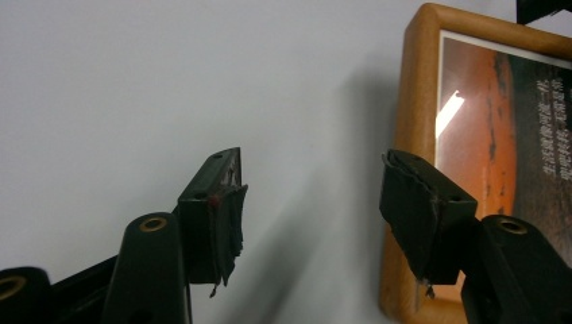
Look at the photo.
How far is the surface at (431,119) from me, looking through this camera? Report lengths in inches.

5.7 in

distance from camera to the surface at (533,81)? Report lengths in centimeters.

16.3 cm

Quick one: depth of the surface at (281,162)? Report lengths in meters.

0.169 m

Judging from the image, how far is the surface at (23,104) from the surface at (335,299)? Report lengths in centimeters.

19.9 cm

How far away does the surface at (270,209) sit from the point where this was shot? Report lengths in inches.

6.0 in

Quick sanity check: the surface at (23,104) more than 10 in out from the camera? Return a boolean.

False

